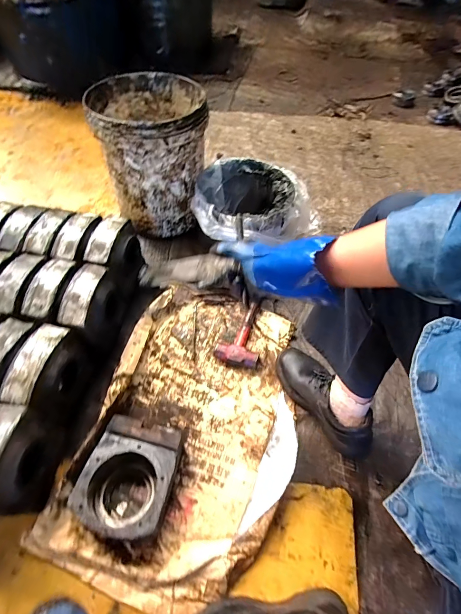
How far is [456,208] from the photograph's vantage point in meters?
0.319

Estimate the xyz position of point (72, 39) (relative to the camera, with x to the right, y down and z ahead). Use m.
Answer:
(-0.627, -1.064, 1.242)

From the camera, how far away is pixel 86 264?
709mm

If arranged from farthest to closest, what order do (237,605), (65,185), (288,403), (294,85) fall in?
(294,85) > (65,185) > (288,403) > (237,605)

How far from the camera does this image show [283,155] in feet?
3.999

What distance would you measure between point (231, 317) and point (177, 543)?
0.492 metres

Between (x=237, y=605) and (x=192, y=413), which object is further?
(x=192, y=413)

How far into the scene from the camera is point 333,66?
151.3cm

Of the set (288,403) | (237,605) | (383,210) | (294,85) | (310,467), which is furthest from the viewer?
(294,85)

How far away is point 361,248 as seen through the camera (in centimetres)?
39.5

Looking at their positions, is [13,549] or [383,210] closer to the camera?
[383,210]

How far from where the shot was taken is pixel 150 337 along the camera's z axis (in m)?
0.796

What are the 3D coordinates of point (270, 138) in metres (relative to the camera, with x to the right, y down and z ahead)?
(0.160, -0.680, 1.263)

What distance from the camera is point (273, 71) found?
1512mm

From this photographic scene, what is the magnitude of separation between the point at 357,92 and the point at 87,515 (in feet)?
5.812

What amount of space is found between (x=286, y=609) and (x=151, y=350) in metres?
0.542

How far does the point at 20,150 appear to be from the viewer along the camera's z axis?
114.7 centimetres

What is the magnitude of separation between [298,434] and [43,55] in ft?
5.535

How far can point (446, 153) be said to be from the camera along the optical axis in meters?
1.201

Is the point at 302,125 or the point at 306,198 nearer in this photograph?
the point at 306,198

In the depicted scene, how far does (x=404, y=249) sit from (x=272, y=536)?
56.5 cm

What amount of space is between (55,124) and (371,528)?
164.3 centimetres

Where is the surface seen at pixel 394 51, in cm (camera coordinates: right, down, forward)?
(81.5, -127.2, 155.9)
